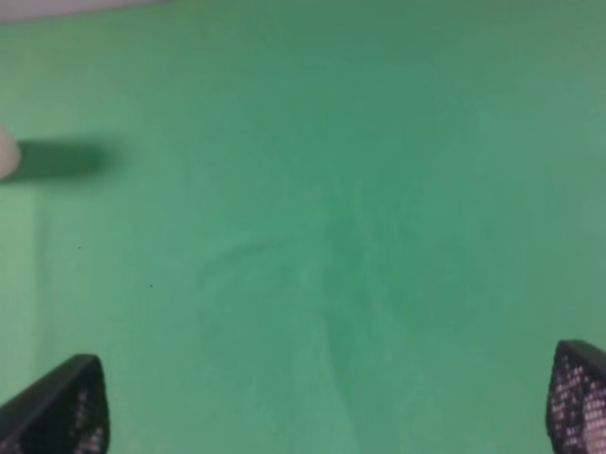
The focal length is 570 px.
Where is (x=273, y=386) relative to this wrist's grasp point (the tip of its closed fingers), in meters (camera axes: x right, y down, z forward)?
(-0.021, 0.066, 0.235)

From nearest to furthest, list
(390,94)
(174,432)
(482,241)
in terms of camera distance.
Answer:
1. (174,432)
2. (482,241)
3. (390,94)

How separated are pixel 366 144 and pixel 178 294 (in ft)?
0.657

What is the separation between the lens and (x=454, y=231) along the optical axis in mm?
418

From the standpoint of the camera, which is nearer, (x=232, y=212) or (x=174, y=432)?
(x=174, y=432)

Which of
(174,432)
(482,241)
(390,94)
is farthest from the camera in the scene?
(390,94)

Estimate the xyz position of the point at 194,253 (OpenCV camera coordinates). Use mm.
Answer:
(-77, 17, 422)

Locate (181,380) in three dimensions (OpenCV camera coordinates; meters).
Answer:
(-0.074, 0.095, 0.362)

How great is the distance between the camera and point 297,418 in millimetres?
341

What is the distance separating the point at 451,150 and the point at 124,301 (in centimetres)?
28.0

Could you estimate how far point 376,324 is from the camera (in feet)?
1.232

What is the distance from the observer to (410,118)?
1.622 ft

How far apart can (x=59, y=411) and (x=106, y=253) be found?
1.133 feet

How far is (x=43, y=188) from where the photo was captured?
0.472 meters

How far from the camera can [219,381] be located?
0.359 m

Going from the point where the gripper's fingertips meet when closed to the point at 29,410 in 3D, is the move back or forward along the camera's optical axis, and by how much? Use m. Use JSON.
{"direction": "back", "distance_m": 0.027}

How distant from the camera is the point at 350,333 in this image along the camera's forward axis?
1.223 feet

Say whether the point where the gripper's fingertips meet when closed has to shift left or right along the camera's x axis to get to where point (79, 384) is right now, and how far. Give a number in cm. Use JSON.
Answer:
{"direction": "left", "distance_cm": 4.5}

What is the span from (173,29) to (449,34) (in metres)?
0.280

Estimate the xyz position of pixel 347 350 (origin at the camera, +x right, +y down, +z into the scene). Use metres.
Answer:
(0.031, 0.077, 0.366)

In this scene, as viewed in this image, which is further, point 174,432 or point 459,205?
point 459,205

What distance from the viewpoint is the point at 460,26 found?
1.868ft

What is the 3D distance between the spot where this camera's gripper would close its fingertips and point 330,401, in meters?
0.238

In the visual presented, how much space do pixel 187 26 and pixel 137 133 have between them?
16.1 centimetres

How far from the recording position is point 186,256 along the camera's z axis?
0.420m

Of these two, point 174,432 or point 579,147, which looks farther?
point 579,147

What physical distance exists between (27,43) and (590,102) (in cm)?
55.0
